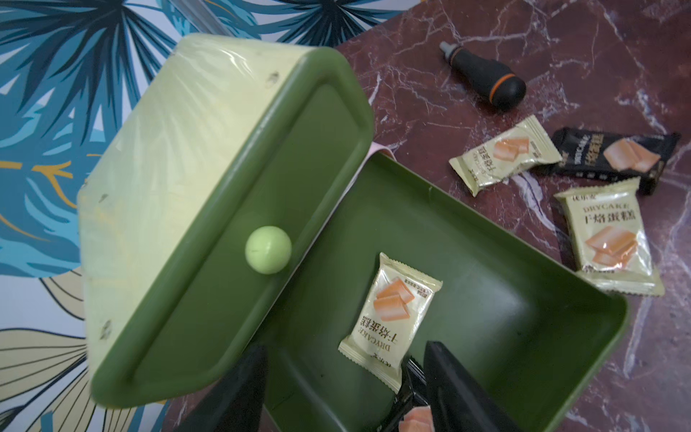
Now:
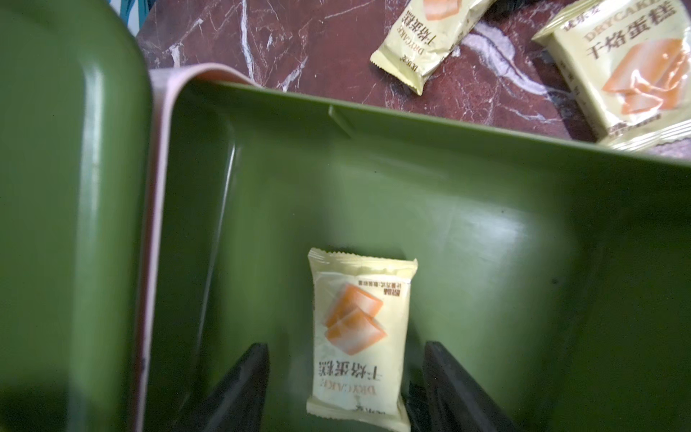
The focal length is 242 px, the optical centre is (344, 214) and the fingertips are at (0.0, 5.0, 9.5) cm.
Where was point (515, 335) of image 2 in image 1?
[487, 356]
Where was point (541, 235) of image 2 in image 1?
[519, 305]
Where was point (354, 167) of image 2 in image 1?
[423, 219]
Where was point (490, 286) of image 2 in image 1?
[480, 320]
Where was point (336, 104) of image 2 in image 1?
[432, 185]
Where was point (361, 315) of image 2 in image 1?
[399, 299]
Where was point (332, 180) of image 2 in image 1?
[407, 220]
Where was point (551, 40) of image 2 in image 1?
[564, 201]
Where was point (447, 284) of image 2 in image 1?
[454, 308]
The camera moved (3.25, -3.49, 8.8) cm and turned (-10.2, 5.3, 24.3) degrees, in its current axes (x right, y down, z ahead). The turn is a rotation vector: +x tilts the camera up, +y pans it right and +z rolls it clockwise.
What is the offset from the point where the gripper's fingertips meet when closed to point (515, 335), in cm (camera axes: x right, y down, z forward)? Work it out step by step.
Match in image 1: (487, 356)
Lens distortion: small
With the camera's turn undone = (487, 356) rotated by (10.2, -5.3, -24.3) degrees = (483, 241)
Parallax in y = 241 - 335 = -94 px
Pixels from centre = 241 - 214 = 27 px
Depth = (focal length * move down - pixels from centre * move ahead) / parallax = (242 * (-3.49) - 27 * 8.8) / (-94) = (-844.58 - 237.6) / (-94) = -1082.18 / (-94) = 11.5 cm
Right of the camera ~ 8.1 cm
Down from the camera ~ 5.4 cm
From the fingertips = (right, down, depth) - fingertips = (8.1, 5.4, 11.5) - (0.0, 5.0, 9.5) = (8.1, 0.4, 2.0) cm
Between the fingers? no
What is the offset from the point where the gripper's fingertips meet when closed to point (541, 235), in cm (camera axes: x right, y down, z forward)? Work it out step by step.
Match in image 1: (519, 305)
Lens distortion: small, but non-square pixels can throw off triangulation
Depth ~ 10.7 cm
Right of the camera = (x - centre x) * depth / focal length = (541 - 344) * 10.7 / 242 = 8.7 cm
Down from the camera = (y - centre y) * depth / focal length = (235 - 214) * 10.7 / 242 = 0.9 cm
From the fingertips = (right, down, depth) - fingertips = (8.7, 0.9, 10.7) - (0.0, 5.0, 9.5) = (8.7, -4.1, 1.2) cm
Between the fingers? no
